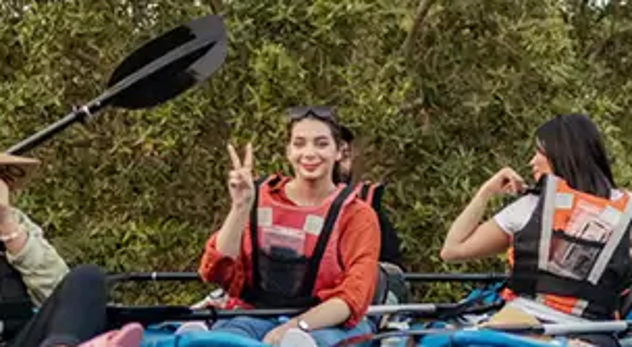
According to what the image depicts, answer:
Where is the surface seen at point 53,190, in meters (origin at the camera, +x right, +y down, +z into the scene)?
(-2.14, 0.14, 11.30)

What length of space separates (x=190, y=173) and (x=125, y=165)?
0.54m

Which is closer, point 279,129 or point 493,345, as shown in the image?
point 493,345

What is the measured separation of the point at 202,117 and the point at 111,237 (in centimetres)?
122

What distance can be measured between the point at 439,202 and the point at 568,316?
5.09 metres

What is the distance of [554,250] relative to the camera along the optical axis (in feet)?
19.2

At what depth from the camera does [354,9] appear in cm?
1010

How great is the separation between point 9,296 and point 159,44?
2.96 meters

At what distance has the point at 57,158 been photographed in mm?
11397

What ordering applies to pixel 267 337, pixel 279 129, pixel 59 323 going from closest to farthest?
pixel 59 323
pixel 267 337
pixel 279 129

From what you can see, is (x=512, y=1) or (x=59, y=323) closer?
(x=59, y=323)

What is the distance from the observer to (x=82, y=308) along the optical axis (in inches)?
185

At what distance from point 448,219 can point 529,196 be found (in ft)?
16.4

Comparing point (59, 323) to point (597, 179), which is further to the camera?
point (597, 179)

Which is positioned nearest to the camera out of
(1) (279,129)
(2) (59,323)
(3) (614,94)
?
(2) (59,323)

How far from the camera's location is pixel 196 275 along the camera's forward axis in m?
7.90

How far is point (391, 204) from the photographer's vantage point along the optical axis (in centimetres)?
1134

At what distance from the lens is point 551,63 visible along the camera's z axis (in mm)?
10689

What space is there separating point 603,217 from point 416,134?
542cm

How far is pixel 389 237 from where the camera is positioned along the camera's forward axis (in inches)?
306

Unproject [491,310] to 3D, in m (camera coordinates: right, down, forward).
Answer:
(0.92, 0.72, 7.31)

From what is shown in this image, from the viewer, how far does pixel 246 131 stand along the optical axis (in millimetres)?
10399

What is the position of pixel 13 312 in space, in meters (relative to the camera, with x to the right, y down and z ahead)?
(-1.07, 0.49, 4.89)
